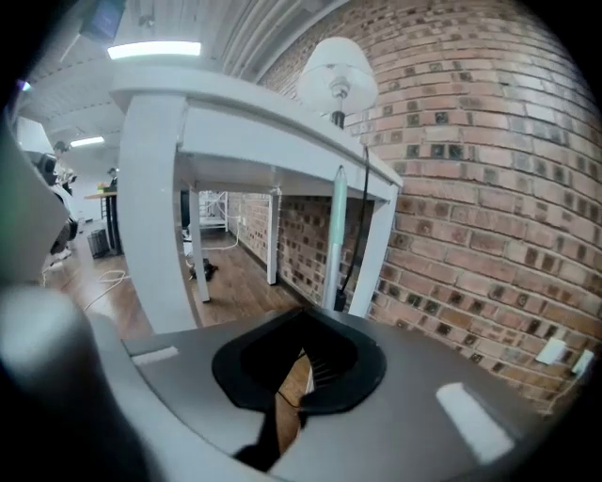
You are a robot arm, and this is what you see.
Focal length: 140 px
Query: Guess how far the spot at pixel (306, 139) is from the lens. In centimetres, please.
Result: 15.2 cm
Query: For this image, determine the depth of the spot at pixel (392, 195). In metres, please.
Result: 0.358 m
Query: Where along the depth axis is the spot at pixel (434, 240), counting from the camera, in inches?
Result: 13.5 in
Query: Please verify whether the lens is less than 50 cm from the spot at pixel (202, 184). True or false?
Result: False
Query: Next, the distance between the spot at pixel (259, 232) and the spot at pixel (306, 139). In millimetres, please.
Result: 1270 mm
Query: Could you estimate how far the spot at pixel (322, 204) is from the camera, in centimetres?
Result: 69.3 cm
